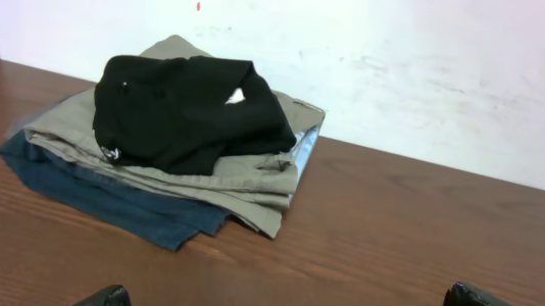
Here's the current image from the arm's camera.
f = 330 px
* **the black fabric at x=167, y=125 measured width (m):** 0.201
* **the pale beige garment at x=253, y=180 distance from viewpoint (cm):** 33.6
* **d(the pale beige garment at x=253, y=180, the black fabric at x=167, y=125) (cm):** 10.2
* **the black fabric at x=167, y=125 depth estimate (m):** 0.334
